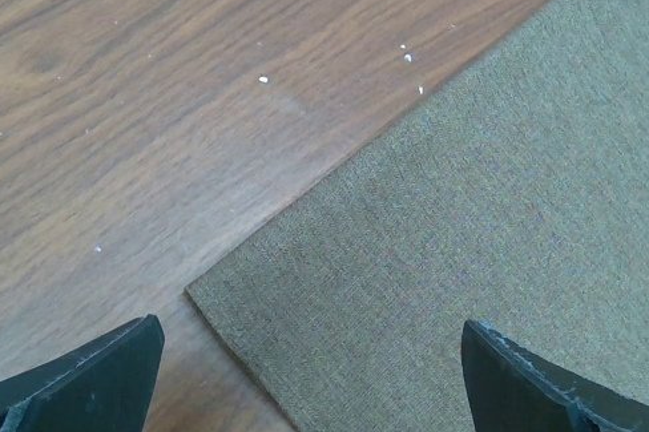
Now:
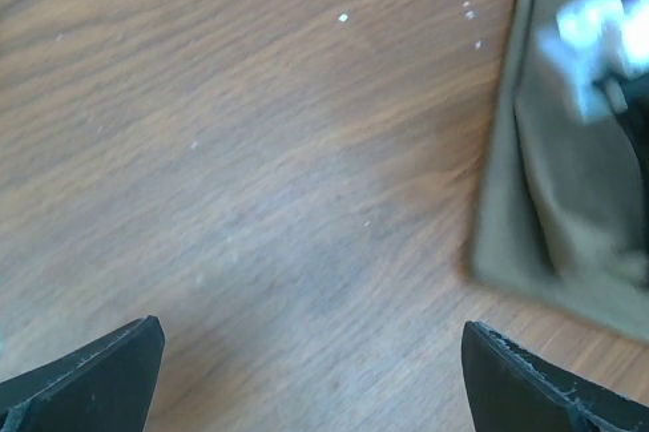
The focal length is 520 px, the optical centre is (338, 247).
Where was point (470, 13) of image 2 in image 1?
[408, 57]
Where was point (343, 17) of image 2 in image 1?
[264, 79]
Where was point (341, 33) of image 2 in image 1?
[262, 97]
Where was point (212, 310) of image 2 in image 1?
out of view
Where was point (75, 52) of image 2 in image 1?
out of view
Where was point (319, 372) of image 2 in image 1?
out of view
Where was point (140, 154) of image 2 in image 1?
[33, 269]
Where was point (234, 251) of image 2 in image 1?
hidden
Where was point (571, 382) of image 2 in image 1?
on the gripper
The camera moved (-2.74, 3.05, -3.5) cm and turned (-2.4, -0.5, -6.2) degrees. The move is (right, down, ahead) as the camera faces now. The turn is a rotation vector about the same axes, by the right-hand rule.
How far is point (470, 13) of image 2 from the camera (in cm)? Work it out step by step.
Same point in image 1: (408, 57)
Lens distortion: small
Without the rotation = (408, 57) rotated by (2.4, 0.5, 6.2) degrees = (435, 41)
Shift in x = 435 - 470 = -35 px
Pixels from centre = 435 - 338 = 97 px
Depth = (focal length * move right - pixels from centre * move ahead) / shift = (520 * (-2.74) - 97 * (-3.5)) / (-35) = (-1424.8 - (-339.5)) / (-35) = -1085.3 / (-35) = 31.0 cm
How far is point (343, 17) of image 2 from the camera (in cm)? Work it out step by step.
Same point in image 1: (264, 79)
Lens distortion: small
Without the rotation = (264, 79) rotated by (2.4, 0.5, 6.2) degrees = (288, 48)
Shift in x = 288 - 343 = -55 px
Pixels from centre = 288 - 338 = -50 px
Depth = (focal length * move right - pixels from centre * move ahead) / shift = (520 * (-2.74) - (-50) * (-3.5)) / (-55) = (-1424.8 - 175) / (-55) = -1599.8 / (-55) = 29.1 cm
